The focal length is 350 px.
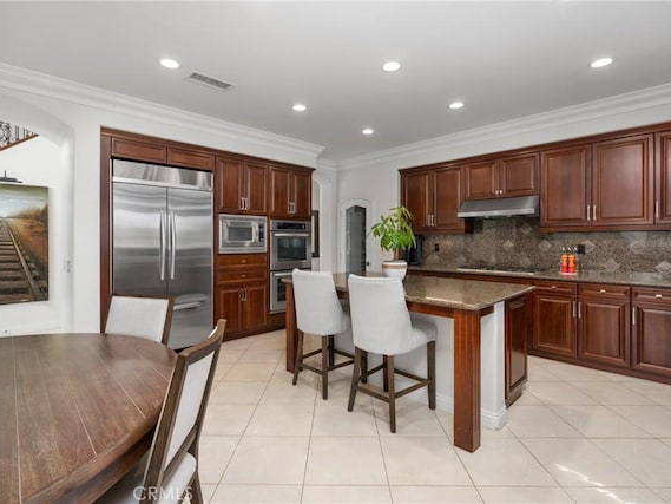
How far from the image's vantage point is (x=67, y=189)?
3.36m

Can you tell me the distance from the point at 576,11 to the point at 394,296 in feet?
6.83

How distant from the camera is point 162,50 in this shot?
2558 mm

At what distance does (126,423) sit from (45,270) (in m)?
5.07

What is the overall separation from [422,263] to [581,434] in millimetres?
3288

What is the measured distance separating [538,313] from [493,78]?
238 cm

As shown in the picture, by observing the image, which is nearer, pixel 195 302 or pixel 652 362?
pixel 652 362

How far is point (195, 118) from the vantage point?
3.92 meters

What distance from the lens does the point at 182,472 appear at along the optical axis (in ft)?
3.78

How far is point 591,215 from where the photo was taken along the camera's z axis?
3.68 m

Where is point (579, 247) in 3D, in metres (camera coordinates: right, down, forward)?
(2.79, -0.05, 3.98)

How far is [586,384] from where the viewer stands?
3055 mm

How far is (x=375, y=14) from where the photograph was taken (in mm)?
2167

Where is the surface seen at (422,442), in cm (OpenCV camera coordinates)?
(55, 119, 218)

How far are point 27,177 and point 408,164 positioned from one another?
5.31 meters

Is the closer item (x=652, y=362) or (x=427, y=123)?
(x=652, y=362)

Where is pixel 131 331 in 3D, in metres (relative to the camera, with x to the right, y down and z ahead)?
(-1.23, 0.48, 2.07)

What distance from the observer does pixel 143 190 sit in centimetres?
361

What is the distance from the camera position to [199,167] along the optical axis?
405 cm

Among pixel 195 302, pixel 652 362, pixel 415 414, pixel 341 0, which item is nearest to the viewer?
pixel 341 0

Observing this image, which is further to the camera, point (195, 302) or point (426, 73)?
point (195, 302)

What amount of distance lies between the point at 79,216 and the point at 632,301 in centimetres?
512

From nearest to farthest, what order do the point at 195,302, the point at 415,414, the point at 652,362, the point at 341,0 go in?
the point at 341,0, the point at 415,414, the point at 652,362, the point at 195,302
